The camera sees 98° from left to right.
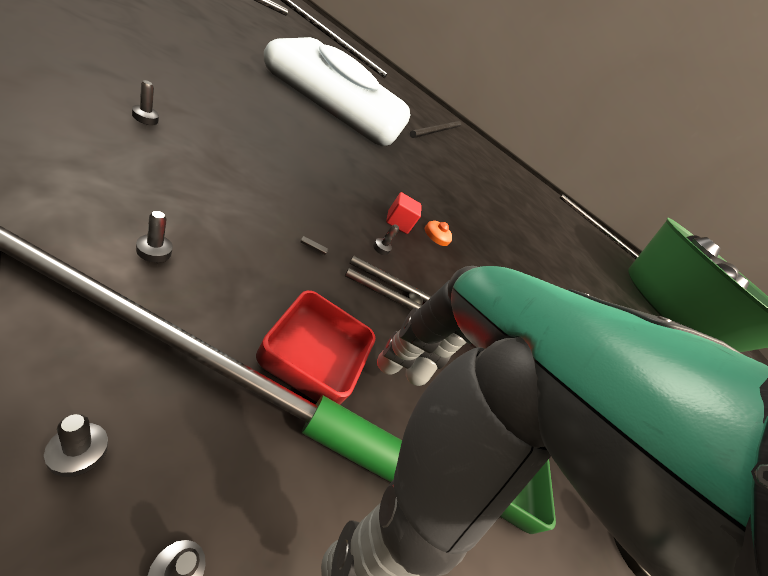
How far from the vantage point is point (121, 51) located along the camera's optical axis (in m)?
0.394

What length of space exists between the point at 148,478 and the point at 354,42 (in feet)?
4.289

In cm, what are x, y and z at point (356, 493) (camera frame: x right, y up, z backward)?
(-1.7, -13.0, -21.2)

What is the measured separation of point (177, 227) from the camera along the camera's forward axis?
274 millimetres

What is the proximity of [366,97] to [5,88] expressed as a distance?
17.59 inches

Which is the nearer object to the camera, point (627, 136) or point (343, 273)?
point (343, 273)

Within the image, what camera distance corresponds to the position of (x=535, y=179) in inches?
46.34

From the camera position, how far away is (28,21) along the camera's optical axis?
34.4 cm

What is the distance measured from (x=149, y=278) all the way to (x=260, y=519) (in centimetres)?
17.1

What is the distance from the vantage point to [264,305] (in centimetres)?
26.8

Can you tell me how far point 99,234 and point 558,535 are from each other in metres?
0.415

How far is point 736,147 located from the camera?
1054 millimetres

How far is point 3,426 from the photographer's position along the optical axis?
0.154 metres

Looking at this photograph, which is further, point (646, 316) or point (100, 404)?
point (100, 404)

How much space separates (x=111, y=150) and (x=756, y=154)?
161.9 centimetres

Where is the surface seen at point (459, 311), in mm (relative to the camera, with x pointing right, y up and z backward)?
(31, -10, -136)

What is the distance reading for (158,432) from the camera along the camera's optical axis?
0.181m

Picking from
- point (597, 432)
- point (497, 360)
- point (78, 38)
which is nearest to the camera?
point (597, 432)

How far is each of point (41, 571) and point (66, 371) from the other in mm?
88

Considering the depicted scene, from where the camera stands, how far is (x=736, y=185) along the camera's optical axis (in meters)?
1.106

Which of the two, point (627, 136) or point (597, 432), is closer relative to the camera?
point (597, 432)

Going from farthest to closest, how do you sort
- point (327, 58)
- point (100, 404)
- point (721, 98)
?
1. point (721, 98)
2. point (327, 58)
3. point (100, 404)

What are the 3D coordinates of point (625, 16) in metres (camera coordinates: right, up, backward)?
(0.693, 0.780, -0.965)
